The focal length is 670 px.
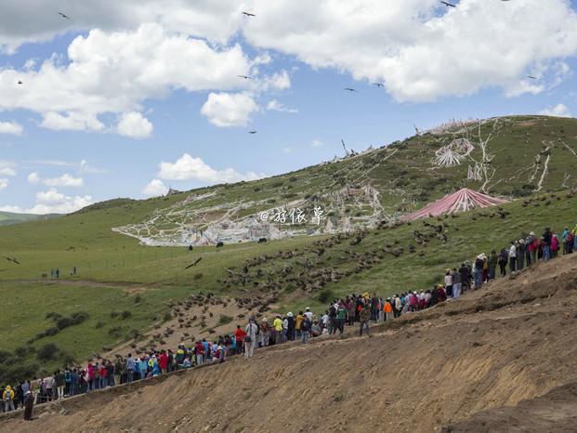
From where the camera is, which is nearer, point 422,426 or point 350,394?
point 422,426

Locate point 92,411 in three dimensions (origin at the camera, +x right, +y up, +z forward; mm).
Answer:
(-8717, -8658, 29792)

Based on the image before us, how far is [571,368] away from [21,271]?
73.5 m

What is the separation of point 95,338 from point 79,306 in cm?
1010

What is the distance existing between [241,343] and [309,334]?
326 cm

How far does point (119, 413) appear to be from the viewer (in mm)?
28514

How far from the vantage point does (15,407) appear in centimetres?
3302

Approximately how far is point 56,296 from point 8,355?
15684 millimetres

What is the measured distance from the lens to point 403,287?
4222 centimetres

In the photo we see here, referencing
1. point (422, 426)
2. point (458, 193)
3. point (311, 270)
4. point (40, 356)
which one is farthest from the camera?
point (458, 193)

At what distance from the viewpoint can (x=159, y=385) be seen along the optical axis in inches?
1169

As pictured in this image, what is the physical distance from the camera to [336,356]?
24.4 metres

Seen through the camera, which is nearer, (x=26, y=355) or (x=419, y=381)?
(x=419, y=381)

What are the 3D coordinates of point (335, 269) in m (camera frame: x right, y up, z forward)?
(3.69, -4.16, 52.00)

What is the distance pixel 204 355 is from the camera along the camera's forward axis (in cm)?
3213

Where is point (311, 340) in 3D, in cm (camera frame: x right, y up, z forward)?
(103, -551, 2966)

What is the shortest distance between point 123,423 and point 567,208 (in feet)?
117

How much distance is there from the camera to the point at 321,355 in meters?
25.2

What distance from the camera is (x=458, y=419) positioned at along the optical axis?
16.1 meters

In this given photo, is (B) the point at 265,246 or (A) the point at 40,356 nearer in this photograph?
(A) the point at 40,356

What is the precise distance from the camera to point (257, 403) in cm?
2376

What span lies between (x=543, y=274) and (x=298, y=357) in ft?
34.0

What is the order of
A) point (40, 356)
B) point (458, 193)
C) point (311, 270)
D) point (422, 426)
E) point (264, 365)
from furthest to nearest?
point (458, 193) → point (311, 270) → point (40, 356) → point (264, 365) → point (422, 426)
